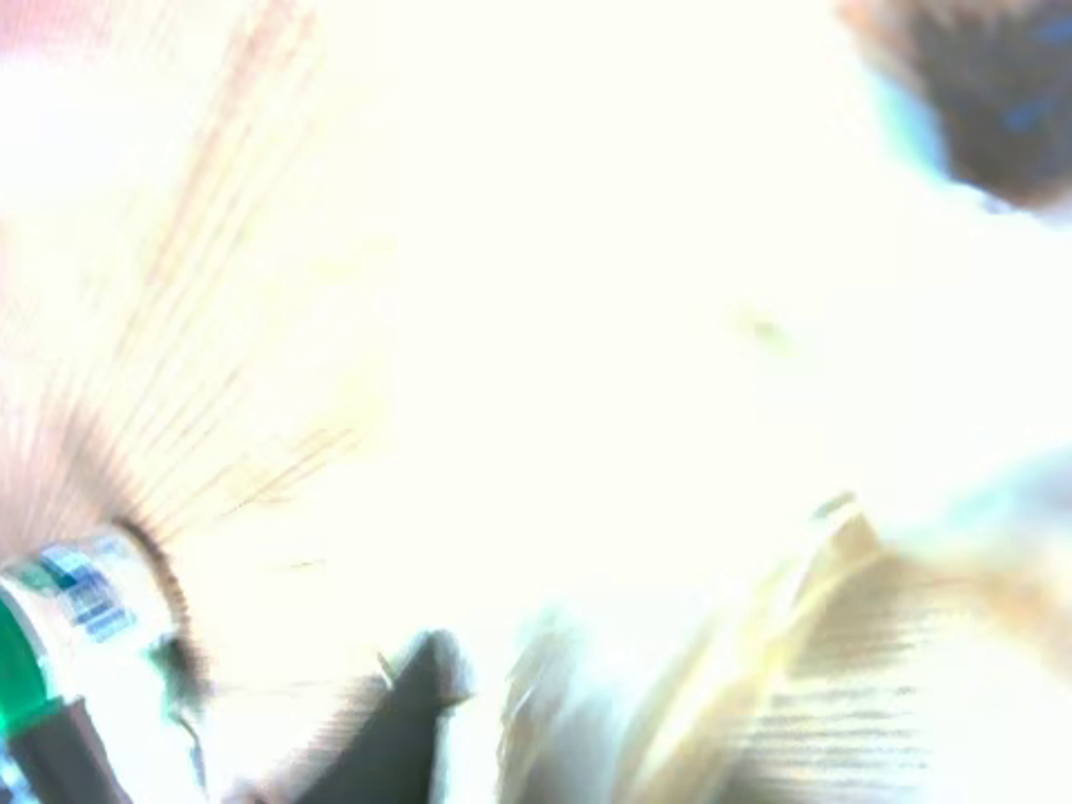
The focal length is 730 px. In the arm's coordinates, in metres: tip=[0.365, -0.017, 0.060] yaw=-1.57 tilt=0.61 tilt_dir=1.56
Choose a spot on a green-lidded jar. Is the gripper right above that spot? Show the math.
Green-lidded jar: pixel (65, 615)
Going straight down, the gripper lands at: (725, 461)
Error right in the picture ≈ -0.274 m
Error up in the picture ≈ -0.148 m
Picture right, in the arm's axes = (cos(yaw), sin(yaw)) = (cos(-1.57), sin(-1.57)) = (0.001, -1.000)
Picture up, in the arm's axes = (-sin(yaw), cos(yaw)) = (1.000, 0.001)
Move = error right × picture right + error up × picture up = -0.274 × (0.001, -1.000) + (-0.148) × (1.000, 0.001) = (-0.148, 0.274) m
Target = tip + move = (0.365, -0.017) + (-0.148, 0.274) = (0.217, 0.257) m
Distance to move = √((-0.148)² + 0.274²) = 0.311 m
Lined up (within 0.02 m)? 0.311 ≥ 0.02, so no
